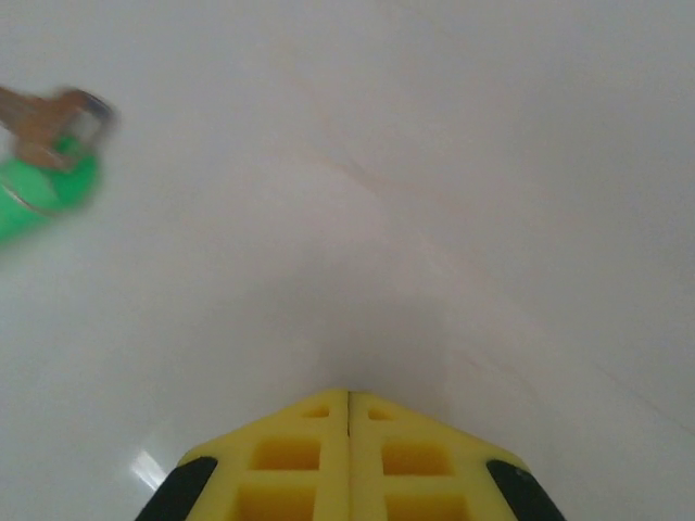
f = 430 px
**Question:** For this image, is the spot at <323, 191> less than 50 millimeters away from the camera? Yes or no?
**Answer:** No

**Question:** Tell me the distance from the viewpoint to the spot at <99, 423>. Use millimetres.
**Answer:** 100 millimeters or so.

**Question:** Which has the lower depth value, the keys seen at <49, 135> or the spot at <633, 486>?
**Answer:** The spot at <633, 486> is in front.

